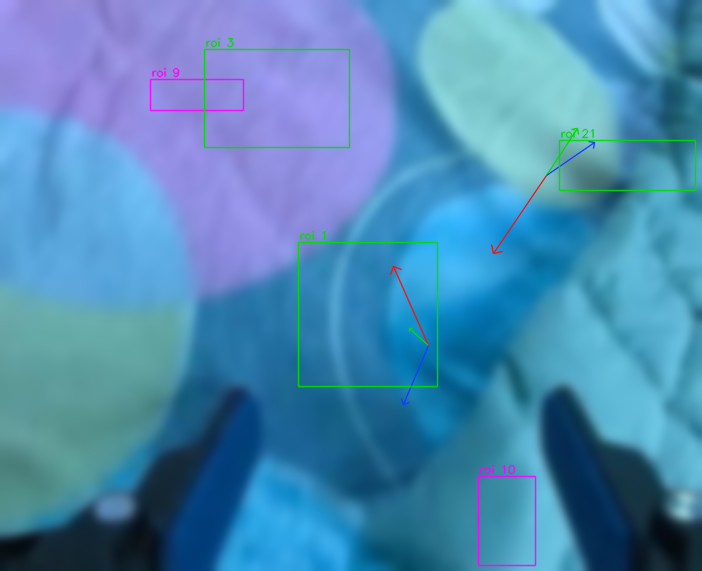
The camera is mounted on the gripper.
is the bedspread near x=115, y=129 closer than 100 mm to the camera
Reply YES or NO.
NO.
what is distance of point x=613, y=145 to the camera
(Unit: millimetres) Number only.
223
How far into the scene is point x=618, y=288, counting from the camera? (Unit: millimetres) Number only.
169
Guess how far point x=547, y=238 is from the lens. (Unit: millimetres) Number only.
185
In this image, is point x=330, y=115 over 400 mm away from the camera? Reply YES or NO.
NO.
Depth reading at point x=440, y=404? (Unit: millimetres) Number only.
147
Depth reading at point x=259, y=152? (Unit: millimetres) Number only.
153
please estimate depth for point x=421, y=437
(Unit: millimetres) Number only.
141
